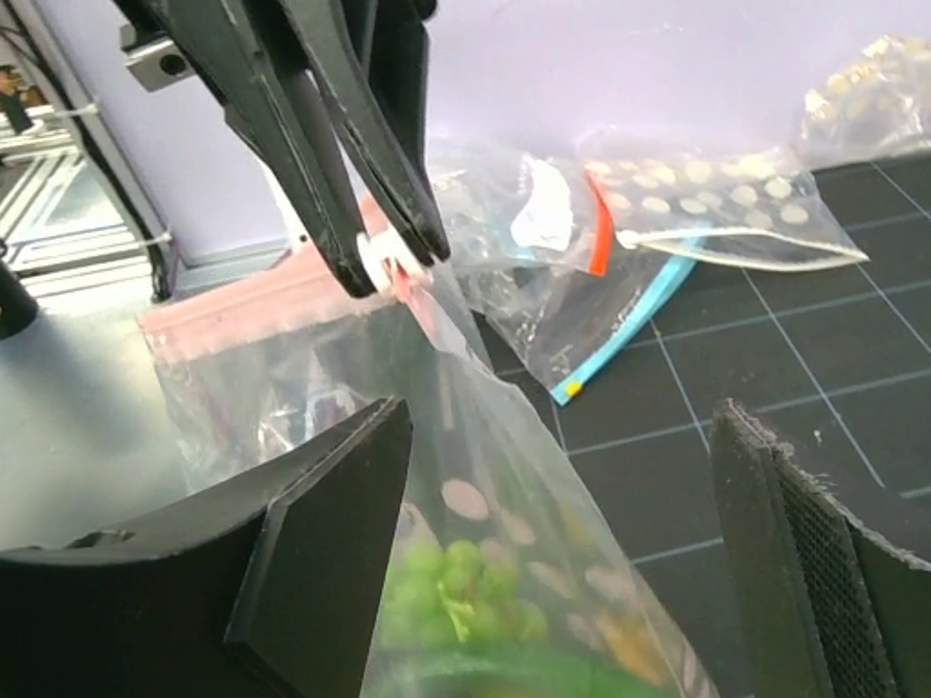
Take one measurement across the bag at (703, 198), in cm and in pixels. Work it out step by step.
Physical size: about 26.2 cm
Opposite edges: (591, 180), (836, 220)
Size in the image = sqrt((836 - 591)^2 + (220 - 180)^2) = 248 px
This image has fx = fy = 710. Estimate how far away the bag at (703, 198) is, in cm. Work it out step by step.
Depth = focal length * physical size / size in the image = 710 * 26.2 / 248 = 75.0 cm
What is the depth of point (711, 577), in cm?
47.6
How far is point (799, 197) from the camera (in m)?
0.781
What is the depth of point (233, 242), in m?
0.804
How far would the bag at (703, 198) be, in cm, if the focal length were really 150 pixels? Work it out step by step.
Depth = focal length * physical size / size in the image = 150 * 26.2 / 248 = 15.8 cm
